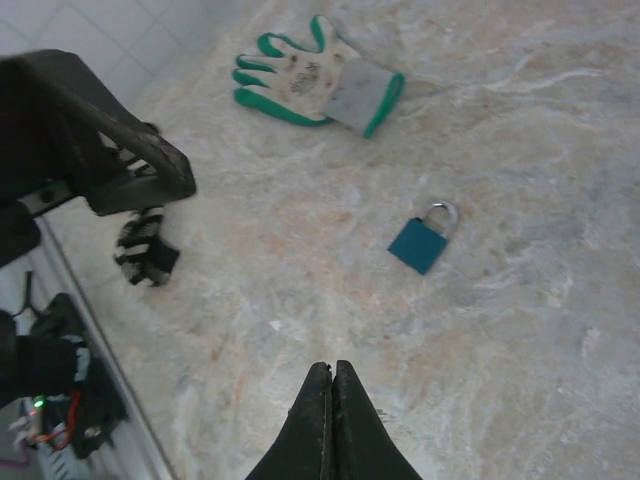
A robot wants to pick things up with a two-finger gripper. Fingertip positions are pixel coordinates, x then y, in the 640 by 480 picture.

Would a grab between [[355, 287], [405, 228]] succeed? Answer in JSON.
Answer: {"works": false, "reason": "finger_hits_object"}

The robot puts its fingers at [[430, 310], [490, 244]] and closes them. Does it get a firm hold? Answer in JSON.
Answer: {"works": false, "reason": "misses"}

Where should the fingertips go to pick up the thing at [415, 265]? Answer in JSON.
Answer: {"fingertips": [[392, 228], [449, 266]]}

